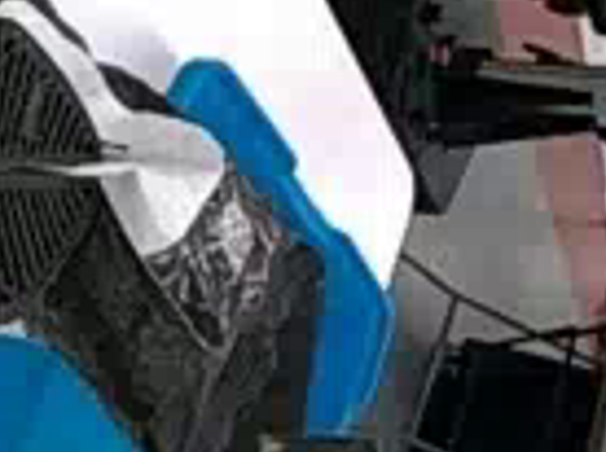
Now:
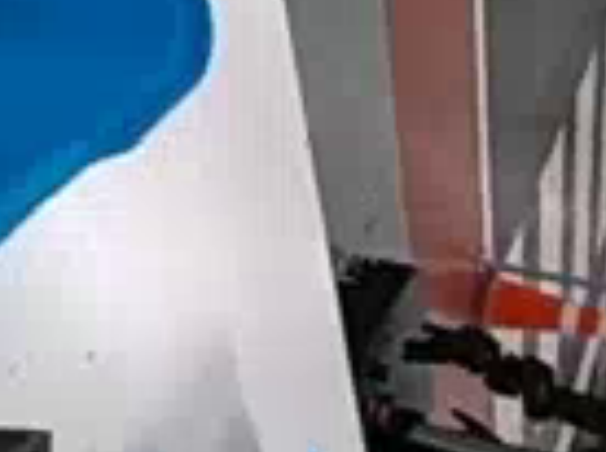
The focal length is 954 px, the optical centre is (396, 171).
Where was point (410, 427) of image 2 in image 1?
[477, 65]
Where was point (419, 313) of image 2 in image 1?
out of view
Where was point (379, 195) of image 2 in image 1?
out of view
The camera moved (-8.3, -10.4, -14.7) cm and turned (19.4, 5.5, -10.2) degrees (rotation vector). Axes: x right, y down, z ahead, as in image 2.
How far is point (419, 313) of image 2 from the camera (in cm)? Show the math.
In image 1: out of view, so can't triangulate
Depth by eye ≈ 236.3 cm
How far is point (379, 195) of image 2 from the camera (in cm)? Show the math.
In image 1: out of view, so can't triangulate
Depth by eye ≈ 301.8 cm
